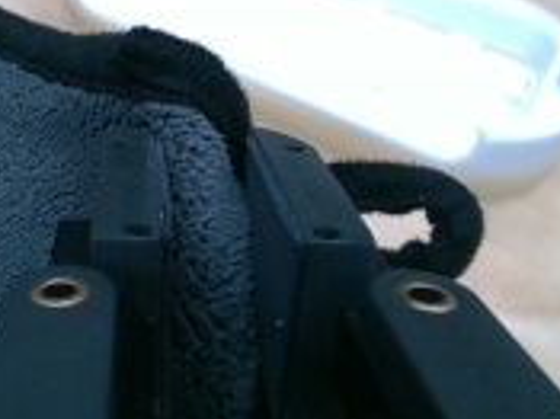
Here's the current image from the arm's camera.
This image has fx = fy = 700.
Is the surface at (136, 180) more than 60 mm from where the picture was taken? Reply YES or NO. YES.
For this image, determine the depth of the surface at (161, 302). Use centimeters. 7.7 cm.
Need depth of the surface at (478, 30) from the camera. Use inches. 8.9 in.
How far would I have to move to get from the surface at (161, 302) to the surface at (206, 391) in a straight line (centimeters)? 1.9 cm.
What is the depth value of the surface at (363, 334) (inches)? 2.8 in.
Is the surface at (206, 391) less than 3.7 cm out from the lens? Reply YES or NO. NO.
